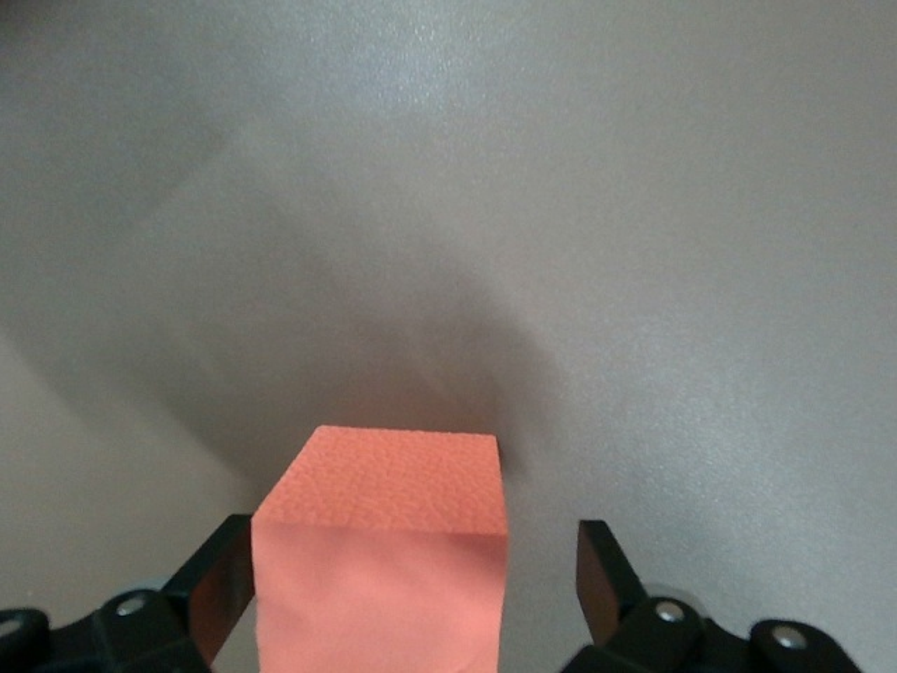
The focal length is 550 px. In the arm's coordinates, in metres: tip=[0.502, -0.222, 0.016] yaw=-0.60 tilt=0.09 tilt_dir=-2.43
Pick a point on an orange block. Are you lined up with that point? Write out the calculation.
Orange block: pixel (381, 529)
Where the gripper would land: (418, 548)
Error right in the image: about -0.004 m
Error up in the image: about 0.025 m
Image right, in the arm's axes = (cos(yaw), sin(yaw)) = (cos(-0.60), sin(-0.60)) = (0.825, -0.565)
Image up, in the arm's axes = (-sin(yaw), cos(yaw)) = (0.565, 0.825)
Move = error right * image right + error up * image up = -0.004 * (0.825, -0.565) + 0.025 * (0.565, 0.825) = (0.011, 0.023) m
Goal = tip + move = (0.502, -0.222) + (0.011, 0.023) = (0.513, -0.199) m
Length of the move = sqrt(0.011^2 + 0.023^2) = 0.025 m
Lined up (within 0.02 m)? 0.025 >= 0.02, so no
